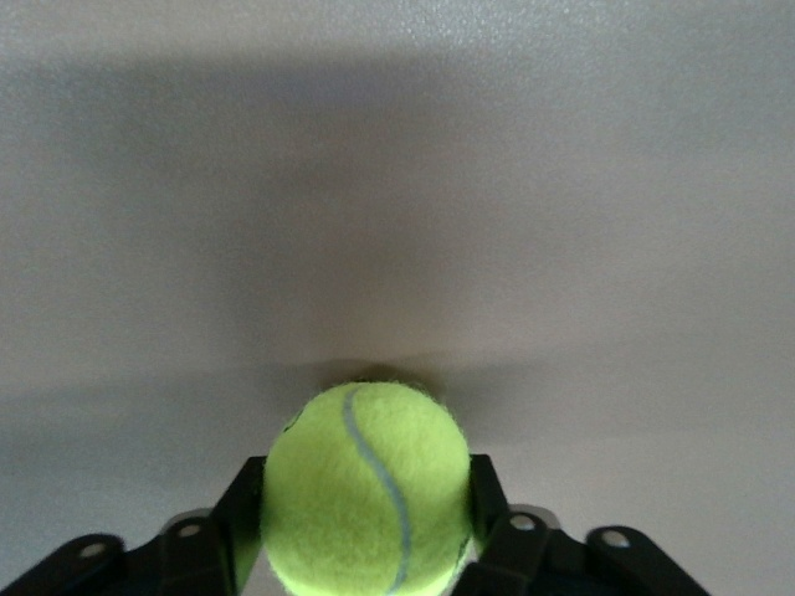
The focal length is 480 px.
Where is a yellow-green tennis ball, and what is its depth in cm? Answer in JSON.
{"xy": [365, 512], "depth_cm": 12.1}
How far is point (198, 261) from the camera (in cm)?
14.3
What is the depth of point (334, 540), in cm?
12.1
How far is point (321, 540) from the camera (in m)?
0.12
